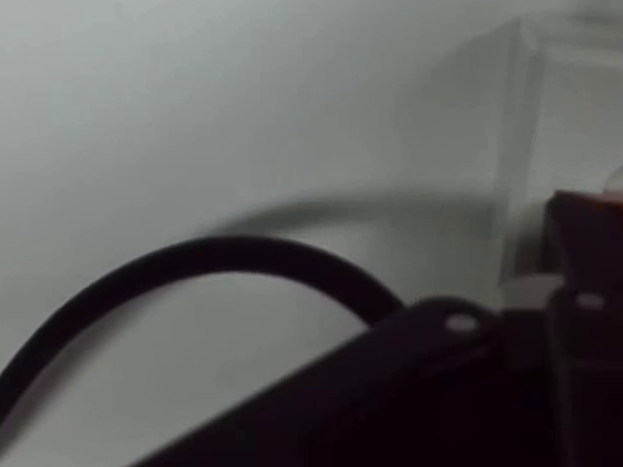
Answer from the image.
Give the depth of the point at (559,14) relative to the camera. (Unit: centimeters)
19.2
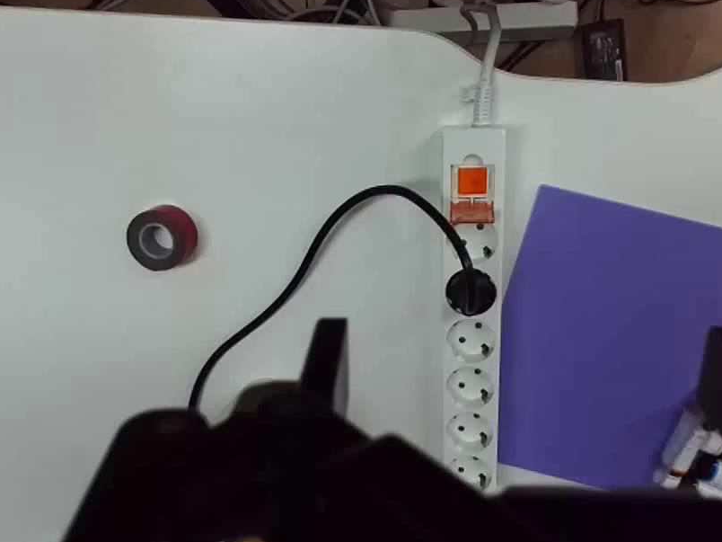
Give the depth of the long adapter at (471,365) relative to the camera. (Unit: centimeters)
54.2
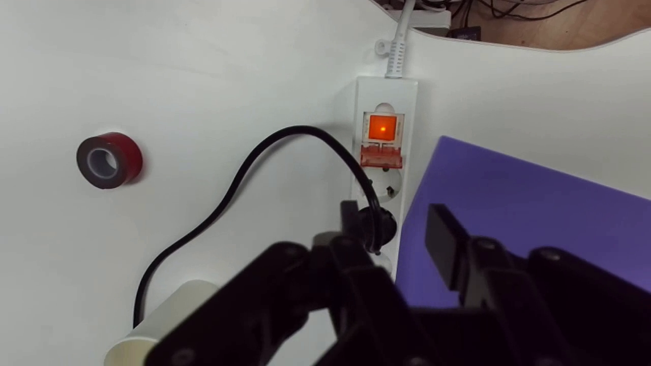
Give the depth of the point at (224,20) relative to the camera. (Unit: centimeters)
32.5
